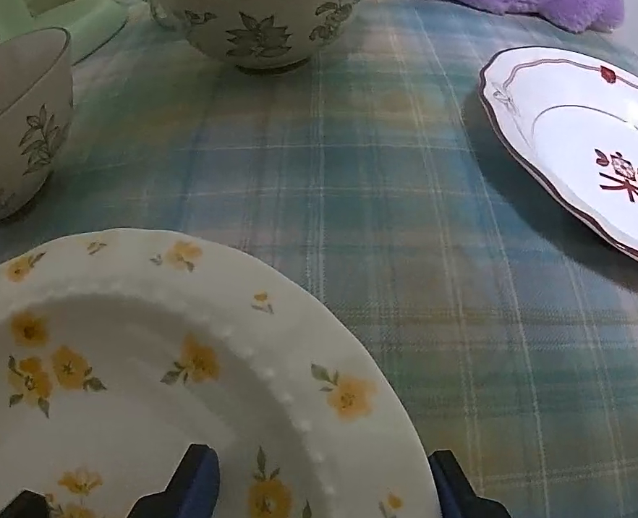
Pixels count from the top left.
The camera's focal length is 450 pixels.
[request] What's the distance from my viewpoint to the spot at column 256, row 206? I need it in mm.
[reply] 186 mm
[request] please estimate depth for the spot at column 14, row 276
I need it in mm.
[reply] 127 mm
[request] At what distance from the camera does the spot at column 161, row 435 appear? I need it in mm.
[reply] 121 mm
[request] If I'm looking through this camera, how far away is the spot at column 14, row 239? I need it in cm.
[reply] 18.6 cm
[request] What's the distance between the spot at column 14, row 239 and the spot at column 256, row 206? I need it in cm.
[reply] 12.5 cm
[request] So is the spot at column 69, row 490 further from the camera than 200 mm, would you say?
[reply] no
